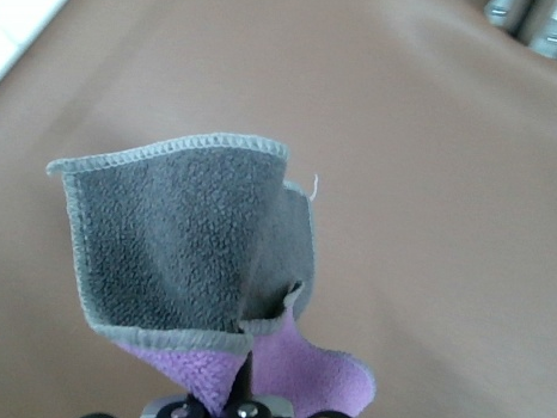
Which has the larger depth value, the cloth at (195,251) or the surface at (155,125)?
=> the surface at (155,125)
Determine whether the surface at (201,231) is located at a distance greater than 92 mm from the camera.
=> yes
the depth at the surface at (251,88)? Give it in millimetres.
=> 507 mm
Is the surface at (276,336) in front of the surface at (374,220), as seen from the camera?
=> yes
Tell me if the surface at (253,48) is farther away than the surface at (145,177).
=> yes
